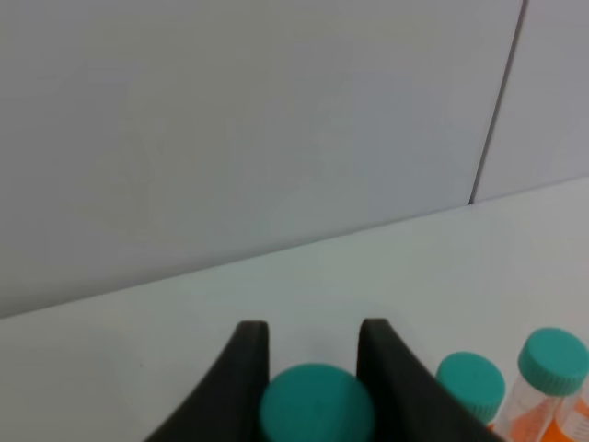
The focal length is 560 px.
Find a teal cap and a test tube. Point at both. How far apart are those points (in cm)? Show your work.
Teal cap: pixel (314, 402), depth ~ 10.4 cm
Test tube: pixel (553, 361), depth ~ 19.1 cm
Difference in the image plane ~ 8.4 cm
Depth difference = 19.1 - 10.4 = 8.7 cm
Total distance = sqrt(difference in the image plane**2 + depth difference**2) = sqrt(8.4**2 + 8.7**2) = 12.1 cm
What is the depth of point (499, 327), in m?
0.359
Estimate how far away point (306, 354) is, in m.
0.334
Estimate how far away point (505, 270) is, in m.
0.412
